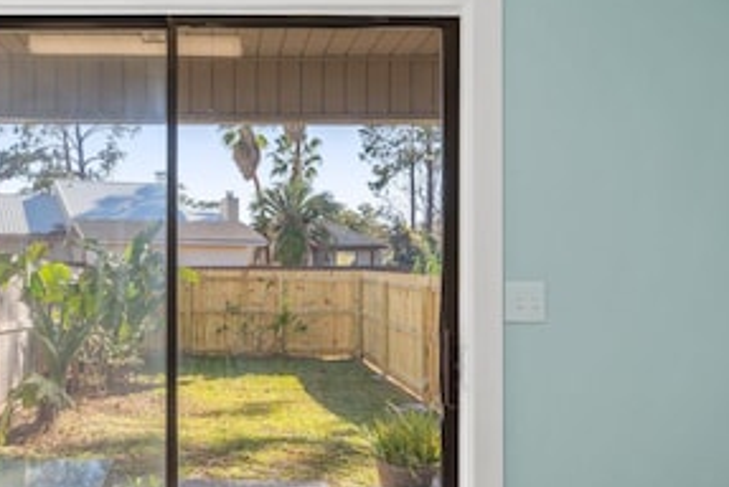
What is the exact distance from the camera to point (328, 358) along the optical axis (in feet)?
9.96

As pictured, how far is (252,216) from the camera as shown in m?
3.00

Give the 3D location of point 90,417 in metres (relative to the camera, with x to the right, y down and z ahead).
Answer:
(-0.89, 0.57, 2.90)

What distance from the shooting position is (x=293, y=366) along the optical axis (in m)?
3.01

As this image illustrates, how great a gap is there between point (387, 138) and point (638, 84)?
0.80 metres

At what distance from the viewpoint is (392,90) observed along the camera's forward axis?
3.11 m

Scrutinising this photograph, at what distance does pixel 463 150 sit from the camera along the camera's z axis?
3.08 metres

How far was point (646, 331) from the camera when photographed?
3142 mm

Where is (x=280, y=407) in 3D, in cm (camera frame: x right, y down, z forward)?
(-28, 54, 302)

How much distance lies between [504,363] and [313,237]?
72 centimetres

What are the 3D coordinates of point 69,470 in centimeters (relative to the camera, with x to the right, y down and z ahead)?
(-96, 74, 289)

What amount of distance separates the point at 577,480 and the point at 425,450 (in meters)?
0.48

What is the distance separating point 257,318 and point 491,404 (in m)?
0.79

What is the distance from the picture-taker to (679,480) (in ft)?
10.3

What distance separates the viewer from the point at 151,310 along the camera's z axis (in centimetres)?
293

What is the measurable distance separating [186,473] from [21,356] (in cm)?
66

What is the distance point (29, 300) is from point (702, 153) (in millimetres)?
2211

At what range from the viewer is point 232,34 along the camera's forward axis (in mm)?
3002
